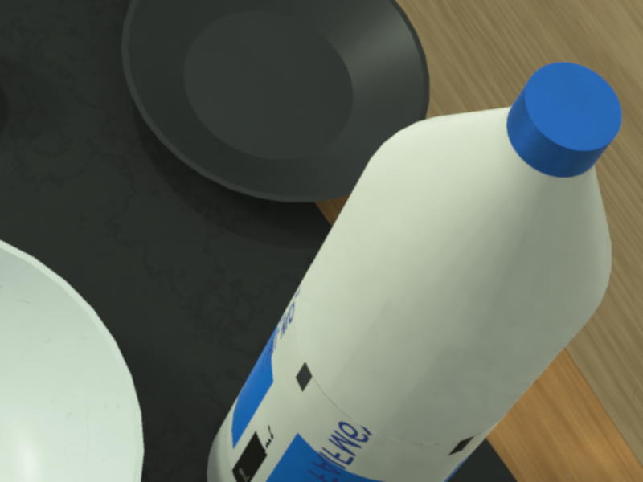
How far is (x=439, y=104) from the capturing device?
1762mm

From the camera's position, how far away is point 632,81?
6.013 feet

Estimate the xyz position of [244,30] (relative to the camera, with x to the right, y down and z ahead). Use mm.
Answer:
(-37, -100, 918)

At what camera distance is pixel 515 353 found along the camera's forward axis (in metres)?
0.606

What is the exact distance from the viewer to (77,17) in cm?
90.2

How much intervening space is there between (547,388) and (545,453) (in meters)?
0.032

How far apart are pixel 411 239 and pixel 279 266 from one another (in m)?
0.277

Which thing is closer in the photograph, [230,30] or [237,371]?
[237,371]

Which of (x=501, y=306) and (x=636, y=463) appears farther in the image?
(x=636, y=463)

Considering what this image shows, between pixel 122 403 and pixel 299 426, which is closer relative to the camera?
pixel 299 426

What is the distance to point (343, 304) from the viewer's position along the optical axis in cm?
63.1

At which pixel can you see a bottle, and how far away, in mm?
(435, 294), 595 mm

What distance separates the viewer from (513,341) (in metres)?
0.603

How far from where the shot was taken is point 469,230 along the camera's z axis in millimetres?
583

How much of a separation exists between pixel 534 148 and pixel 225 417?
0.307m

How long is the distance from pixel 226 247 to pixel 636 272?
3.039 feet

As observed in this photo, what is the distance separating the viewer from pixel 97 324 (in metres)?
0.771

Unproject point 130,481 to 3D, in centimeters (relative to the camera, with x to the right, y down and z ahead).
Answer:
(-7.4, 9.3, 74.5)
